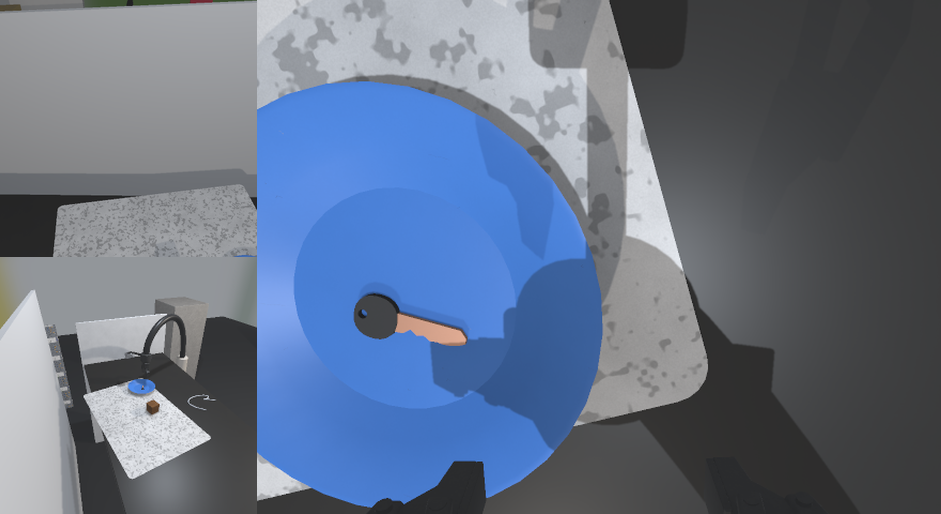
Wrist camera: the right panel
- What about the plate, within 23 cm of the jaw tips? Yes or no?
= yes
- Please tell me the depth of the key as seen from the camera. Use centimeters.
= 19.3
- how far to strafe and how far to raise or lower to aim at the key
Use centimeters.
= left: 8.5, up: 3.4
